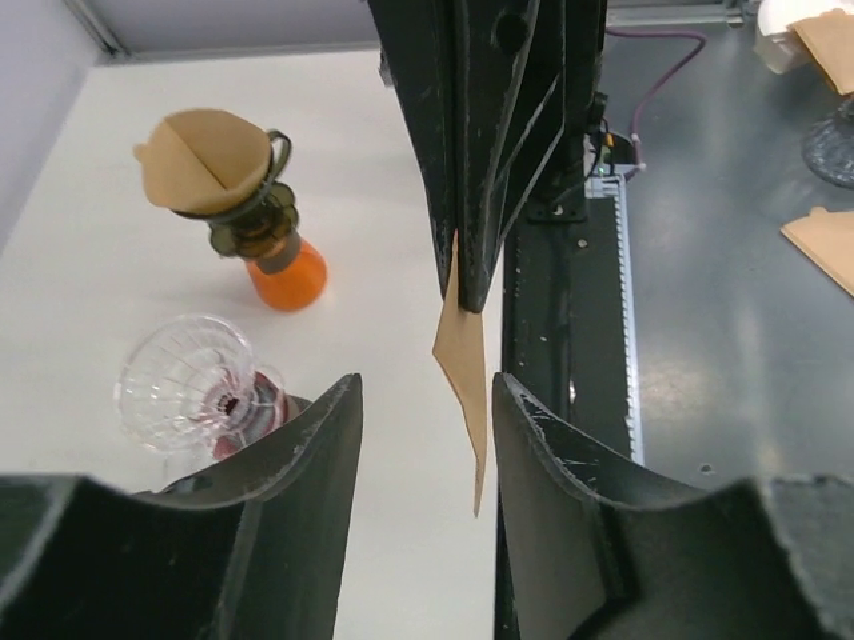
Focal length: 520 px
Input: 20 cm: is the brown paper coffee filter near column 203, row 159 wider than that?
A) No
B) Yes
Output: A
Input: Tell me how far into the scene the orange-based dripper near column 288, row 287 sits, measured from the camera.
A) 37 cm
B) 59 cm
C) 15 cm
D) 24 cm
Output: B
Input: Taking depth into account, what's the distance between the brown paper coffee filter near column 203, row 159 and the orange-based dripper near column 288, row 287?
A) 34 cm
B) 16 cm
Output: B
